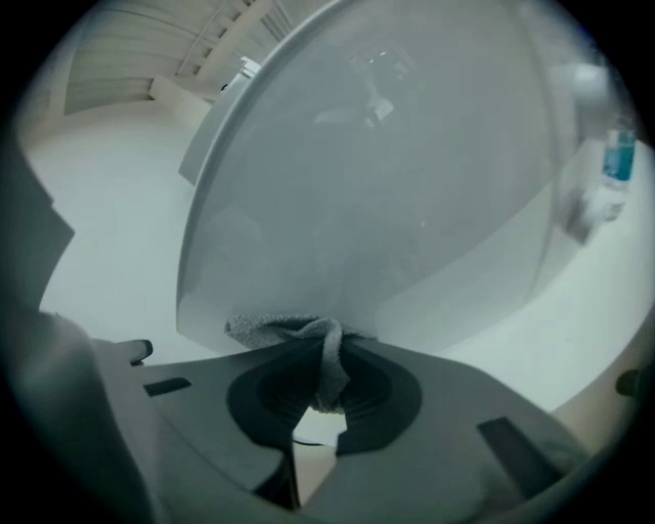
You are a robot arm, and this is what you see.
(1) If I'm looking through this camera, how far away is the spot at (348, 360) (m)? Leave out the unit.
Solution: 0.085
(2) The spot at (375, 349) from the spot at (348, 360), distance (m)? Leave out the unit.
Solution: 0.018
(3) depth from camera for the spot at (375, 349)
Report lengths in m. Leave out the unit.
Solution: 0.082
